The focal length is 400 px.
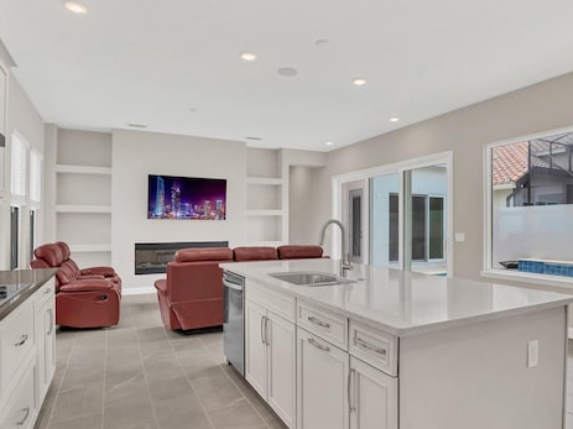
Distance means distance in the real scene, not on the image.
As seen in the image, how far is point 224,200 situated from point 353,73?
4.54 m

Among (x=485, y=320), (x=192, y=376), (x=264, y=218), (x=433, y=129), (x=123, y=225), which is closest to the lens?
(x=485, y=320)

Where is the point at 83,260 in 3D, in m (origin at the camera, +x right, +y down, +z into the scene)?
(-3.65, 0.83, 7.76)

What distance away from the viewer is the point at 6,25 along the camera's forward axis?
143 inches

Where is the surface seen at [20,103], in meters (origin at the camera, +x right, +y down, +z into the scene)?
(-3.24, -1.37, 5.34)

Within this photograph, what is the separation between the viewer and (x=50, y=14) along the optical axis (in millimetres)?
3398

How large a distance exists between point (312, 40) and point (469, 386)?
308 centimetres

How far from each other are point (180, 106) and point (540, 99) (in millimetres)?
4700

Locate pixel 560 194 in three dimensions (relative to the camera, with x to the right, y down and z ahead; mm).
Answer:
(3191, -232, 4388)

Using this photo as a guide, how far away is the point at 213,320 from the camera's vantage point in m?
4.67

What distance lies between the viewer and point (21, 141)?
18.1 feet

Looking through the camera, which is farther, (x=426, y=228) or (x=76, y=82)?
(x=426, y=228)

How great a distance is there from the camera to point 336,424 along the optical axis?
5.95ft

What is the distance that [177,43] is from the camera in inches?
150

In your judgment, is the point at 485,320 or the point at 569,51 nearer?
the point at 485,320

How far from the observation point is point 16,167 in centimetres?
527

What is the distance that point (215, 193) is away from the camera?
26.9 ft

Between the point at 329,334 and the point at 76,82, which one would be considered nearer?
the point at 329,334

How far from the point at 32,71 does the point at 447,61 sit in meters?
4.46

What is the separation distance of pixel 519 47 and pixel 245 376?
3742mm

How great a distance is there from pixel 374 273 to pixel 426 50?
2273mm

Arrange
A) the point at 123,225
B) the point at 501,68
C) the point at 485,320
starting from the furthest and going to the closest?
the point at 123,225
the point at 501,68
the point at 485,320

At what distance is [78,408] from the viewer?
2907mm
